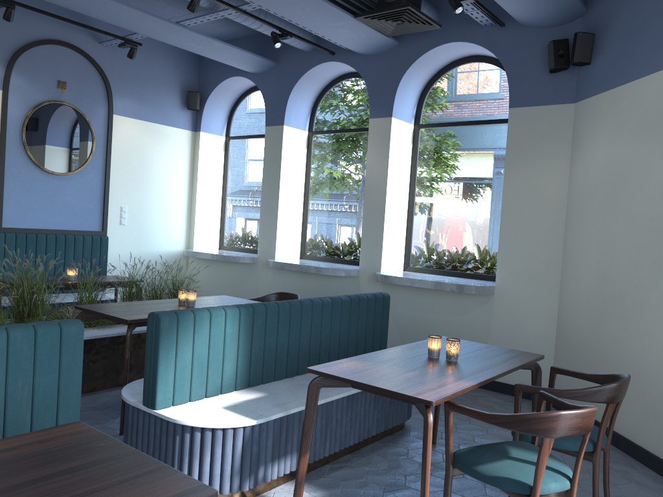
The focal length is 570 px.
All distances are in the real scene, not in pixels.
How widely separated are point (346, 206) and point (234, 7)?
270cm

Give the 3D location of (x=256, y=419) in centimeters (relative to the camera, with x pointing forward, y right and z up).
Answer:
(293, -38, -87)

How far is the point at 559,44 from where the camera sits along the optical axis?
196 inches

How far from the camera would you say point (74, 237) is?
6.86 meters

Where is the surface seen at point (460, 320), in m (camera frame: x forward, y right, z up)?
(5.68, 1.28, -0.71)

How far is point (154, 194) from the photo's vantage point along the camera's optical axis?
7.77m

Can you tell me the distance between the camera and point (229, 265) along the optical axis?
7.75 meters

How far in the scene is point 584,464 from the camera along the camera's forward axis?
380cm

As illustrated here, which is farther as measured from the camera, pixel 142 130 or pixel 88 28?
pixel 142 130

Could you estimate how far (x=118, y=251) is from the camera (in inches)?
292

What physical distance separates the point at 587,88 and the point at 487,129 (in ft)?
4.29

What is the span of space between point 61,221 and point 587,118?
5753 millimetres

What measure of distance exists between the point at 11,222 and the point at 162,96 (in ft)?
8.51

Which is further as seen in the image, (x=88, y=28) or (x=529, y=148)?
(x=88, y=28)

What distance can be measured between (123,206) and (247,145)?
1.94 metres

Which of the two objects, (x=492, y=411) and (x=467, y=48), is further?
(x=467, y=48)

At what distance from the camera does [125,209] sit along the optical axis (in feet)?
24.4

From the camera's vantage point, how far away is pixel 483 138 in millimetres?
6082

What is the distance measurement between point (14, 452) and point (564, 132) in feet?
15.9

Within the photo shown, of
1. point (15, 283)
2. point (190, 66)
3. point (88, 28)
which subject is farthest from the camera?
point (190, 66)

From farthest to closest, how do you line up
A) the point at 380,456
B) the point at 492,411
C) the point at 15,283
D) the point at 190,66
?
the point at 190,66 → the point at 492,411 → the point at 15,283 → the point at 380,456

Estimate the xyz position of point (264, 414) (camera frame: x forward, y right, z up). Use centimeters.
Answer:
(300, -35, -87)

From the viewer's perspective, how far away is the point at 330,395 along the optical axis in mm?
3429
